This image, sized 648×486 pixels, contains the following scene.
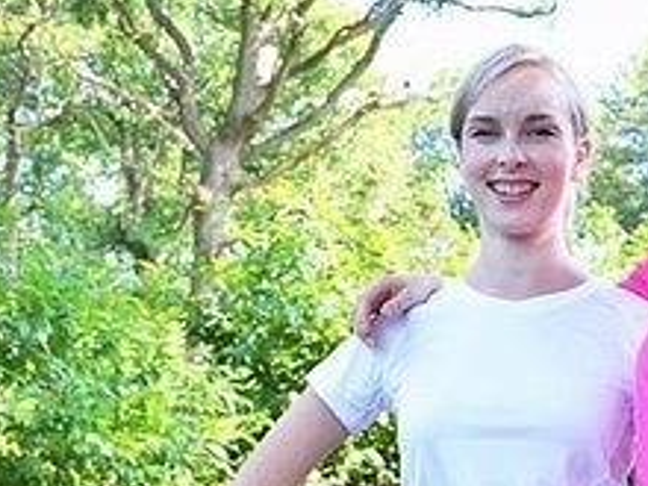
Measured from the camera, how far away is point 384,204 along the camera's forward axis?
25797 millimetres

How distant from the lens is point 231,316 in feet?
30.0

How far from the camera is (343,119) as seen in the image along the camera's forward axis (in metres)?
23.7

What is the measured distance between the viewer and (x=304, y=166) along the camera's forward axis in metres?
24.5

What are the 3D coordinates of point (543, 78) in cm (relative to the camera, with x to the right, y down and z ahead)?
(30, -23, 228)

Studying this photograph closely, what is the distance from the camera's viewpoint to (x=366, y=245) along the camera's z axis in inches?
378

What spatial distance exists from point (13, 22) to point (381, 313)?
21.4 m

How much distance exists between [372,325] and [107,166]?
81.7ft

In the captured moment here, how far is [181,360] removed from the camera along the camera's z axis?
756 cm

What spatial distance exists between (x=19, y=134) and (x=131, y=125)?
5.43ft

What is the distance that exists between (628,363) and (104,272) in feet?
17.5

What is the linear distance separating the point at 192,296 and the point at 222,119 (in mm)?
12357

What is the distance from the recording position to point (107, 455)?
6.75m

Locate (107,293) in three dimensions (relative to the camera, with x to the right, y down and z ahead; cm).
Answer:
(-91, 21, 715)

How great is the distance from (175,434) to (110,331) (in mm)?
517

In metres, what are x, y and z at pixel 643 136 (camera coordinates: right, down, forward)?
(7.42, -2.46, 38.60)

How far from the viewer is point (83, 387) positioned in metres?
6.74

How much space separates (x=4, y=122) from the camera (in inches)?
961
